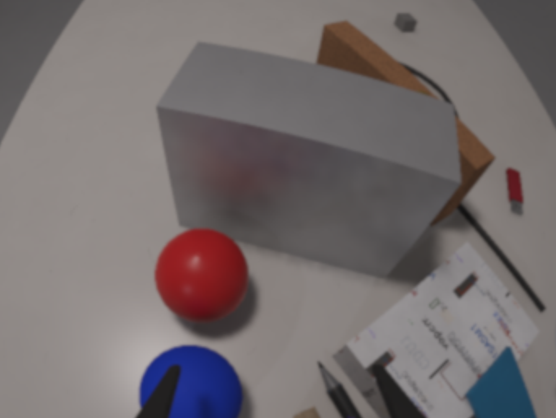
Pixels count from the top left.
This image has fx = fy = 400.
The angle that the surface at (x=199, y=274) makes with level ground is 22°.
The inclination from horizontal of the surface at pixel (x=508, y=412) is 20°.
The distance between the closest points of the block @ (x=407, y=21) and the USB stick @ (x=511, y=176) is 9.0 inches.
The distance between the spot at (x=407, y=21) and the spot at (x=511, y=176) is 9.5 inches.
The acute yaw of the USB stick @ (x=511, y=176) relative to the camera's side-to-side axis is 74°.
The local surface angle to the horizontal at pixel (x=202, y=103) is 0°.
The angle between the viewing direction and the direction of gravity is 34°.
